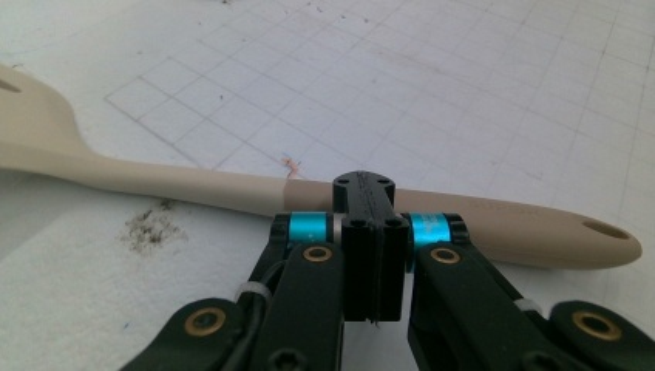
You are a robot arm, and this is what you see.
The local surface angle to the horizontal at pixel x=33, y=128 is 13°.
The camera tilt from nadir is 35°.
